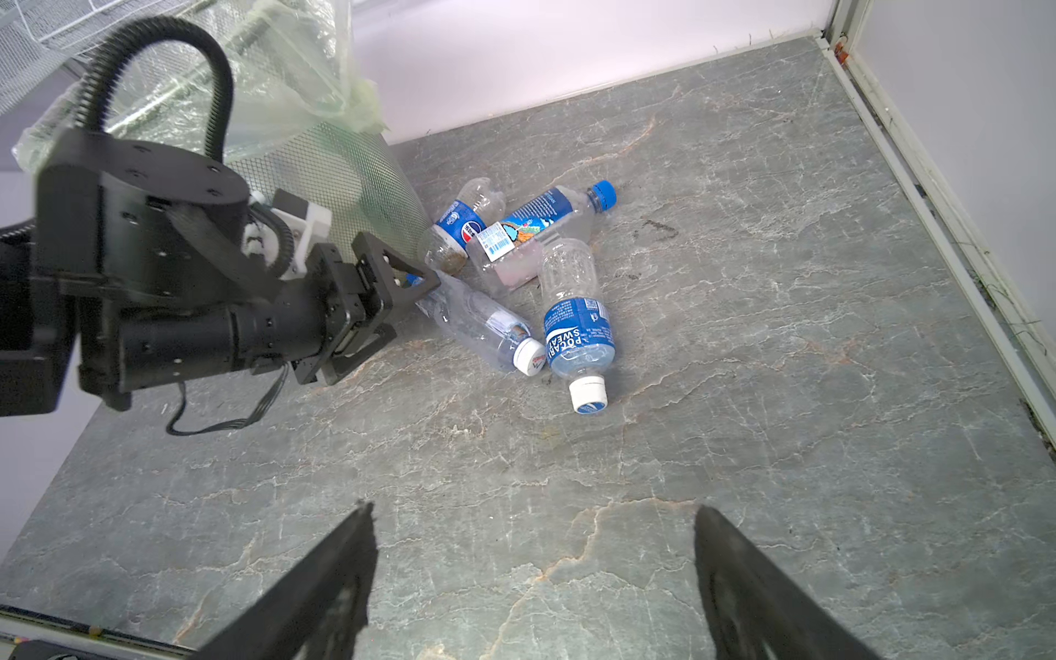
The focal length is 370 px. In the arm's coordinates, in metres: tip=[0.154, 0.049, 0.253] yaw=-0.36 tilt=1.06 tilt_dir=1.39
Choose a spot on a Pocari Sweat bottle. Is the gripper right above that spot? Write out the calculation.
Pocari Sweat bottle: pixel (577, 320)
Spot straight below the gripper: (624, 555)
Error right in the image ≈ -0.012 m
Error up in the image ≈ 0.168 m
Image right, in the arm's axes = (cos(yaw), sin(yaw)) = (cos(-0.36), sin(-0.36)) = (0.936, -0.352)
Image up, in the arm's axes = (-sin(yaw), cos(yaw)) = (0.352, 0.936)
Move = error right * image right + error up * image up = -0.012 * (0.936, -0.352) + 0.168 * (0.352, 0.936) = (0.048, 0.161) m
Goal = tip + move = (0.154, 0.049) + (0.048, 0.161) = (0.202, 0.210) m
Length of the move = sqrt(0.048^2 + 0.161^2) = 0.168 m
Lined up (within 0.02 m)? 0.168 >= 0.02, so no
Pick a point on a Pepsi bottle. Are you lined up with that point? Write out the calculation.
Pepsi bottle: pixel (462, 226)
Spot straight below the gripper: (624, 555)
Error right in the image ≈ -0.146 m
Error up in the image ≈ 0.326 m
Image right, in the arm's axes = (cos(yaw), sin(yaw)) = (cos(-0.36), sin(-0.36)) = (0.936, -0.352)
Image up, in the arm's axes = (-sin(yaw), cos(yaw)) = (0.352, 0.936)
Move = error right * image right + error up * image up = -0.146 * (0.936, -0.352) + 0.326 * (0.352, 0.936) = (-0.022, 0.357) m
Goal = tip + move = (0.154, 0.049) + (-0.022, 0.357) = (0.132, 0.406) m
Length of the move = sqrt((-0.022)^2 + 0.357^2) = 0.358 m
Lined up (within 0.02 m)? 0.358 >= 0.02, so no
